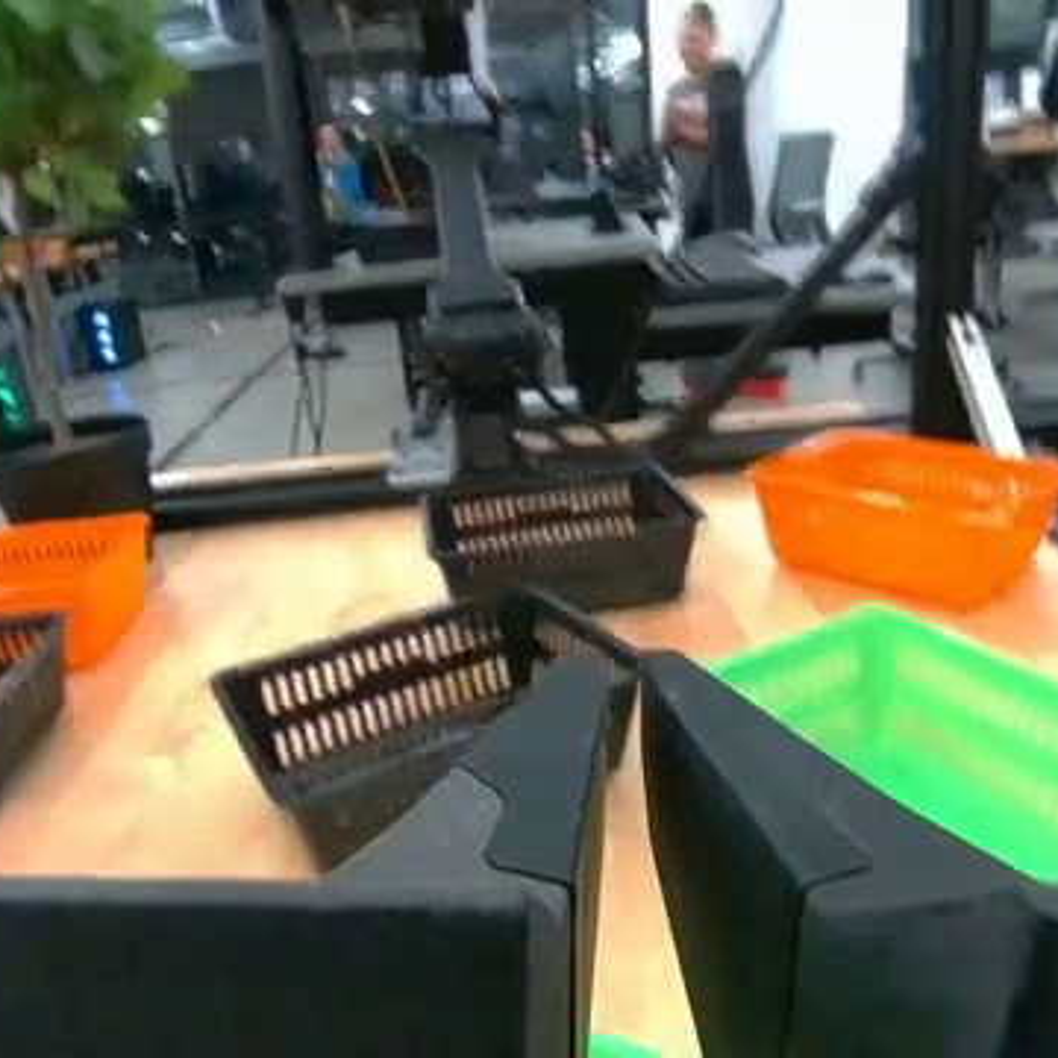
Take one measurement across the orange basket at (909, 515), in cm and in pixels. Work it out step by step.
Real size ≈ 15.8 cm
Edges: (758, 495), (1040, 539)
Apparent size = √((1040 − 758)² + (539 − 495)²) = 285 px
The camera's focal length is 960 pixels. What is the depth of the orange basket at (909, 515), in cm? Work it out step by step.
Depth = focal length × real size / apparent size = 960 × 15.8 / 285 = 53.2 cm
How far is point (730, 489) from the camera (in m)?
0.738
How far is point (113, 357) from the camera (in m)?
4.925
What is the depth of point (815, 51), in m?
3.775
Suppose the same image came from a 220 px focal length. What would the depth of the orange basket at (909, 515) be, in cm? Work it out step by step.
Depth = focal length × real size / apparent size = 220 × 15.8 / 285 = 12.2 cm
